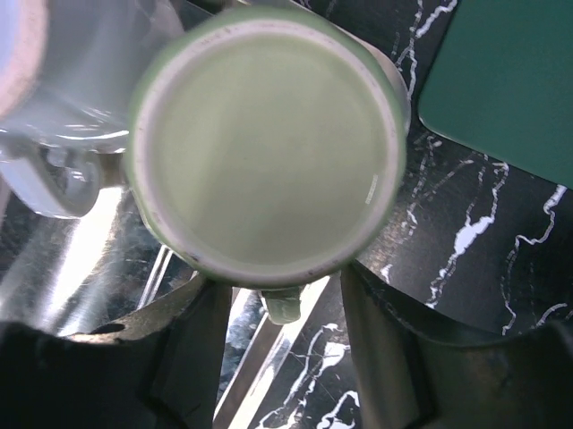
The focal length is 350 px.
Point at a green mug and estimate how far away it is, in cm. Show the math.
Location: (269, 153)
Opposite edges: (149, 66), (379, 227)
Apparent size = √((379 − 149)² + (227 − 66)²) = 281 px
Real size ≈ 7.4 cm
Distance from the camera = focal length × real size / apparent size = 350 × 7.4 / 281 = 9.2 cm
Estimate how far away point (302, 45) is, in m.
0.087
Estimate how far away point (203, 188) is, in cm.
9.5
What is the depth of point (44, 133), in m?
0.111
